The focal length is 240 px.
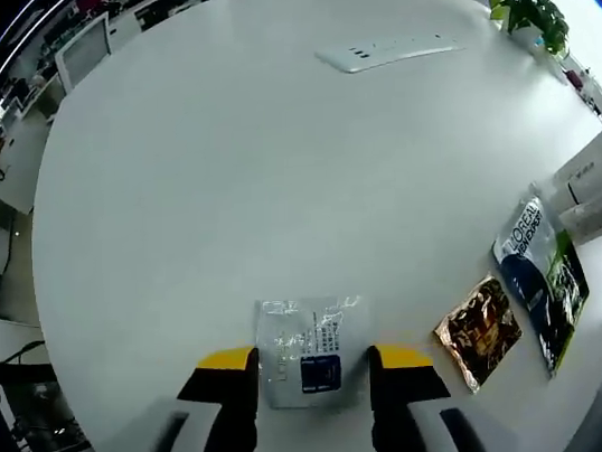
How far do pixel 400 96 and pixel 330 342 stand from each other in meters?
0.205

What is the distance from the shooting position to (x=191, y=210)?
0.148m

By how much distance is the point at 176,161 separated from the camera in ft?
0.541

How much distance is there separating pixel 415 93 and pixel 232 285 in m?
0.224

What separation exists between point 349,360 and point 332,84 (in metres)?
0.214

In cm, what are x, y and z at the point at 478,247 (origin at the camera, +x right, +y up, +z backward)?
(12.0, -1.3, -12.8)

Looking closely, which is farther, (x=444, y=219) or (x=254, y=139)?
(x=254, y=139)

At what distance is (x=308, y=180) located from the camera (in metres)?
0.150

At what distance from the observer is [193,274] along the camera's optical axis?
0.133 meters

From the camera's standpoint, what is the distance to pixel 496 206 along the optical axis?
0.137 m

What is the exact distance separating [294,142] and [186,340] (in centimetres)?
15.0

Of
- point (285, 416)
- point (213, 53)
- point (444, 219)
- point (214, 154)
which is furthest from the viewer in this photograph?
point (213, 53)

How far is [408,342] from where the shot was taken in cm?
11.3

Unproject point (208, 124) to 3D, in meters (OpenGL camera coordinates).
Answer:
(-0.078, 0.086, -0.176)

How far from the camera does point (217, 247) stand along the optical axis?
0.138 metres

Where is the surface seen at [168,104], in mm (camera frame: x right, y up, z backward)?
(-139, 128, -195)

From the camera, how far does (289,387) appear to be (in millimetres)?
108

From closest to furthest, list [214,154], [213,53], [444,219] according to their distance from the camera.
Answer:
[444,219], [214,154], [213,53]

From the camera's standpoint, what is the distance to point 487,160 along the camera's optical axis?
0.499 ft

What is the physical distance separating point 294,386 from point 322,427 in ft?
0.108

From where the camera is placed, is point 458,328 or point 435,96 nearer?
point 458,328

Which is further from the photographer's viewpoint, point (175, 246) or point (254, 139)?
point (254, 139)

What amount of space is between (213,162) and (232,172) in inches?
0.78
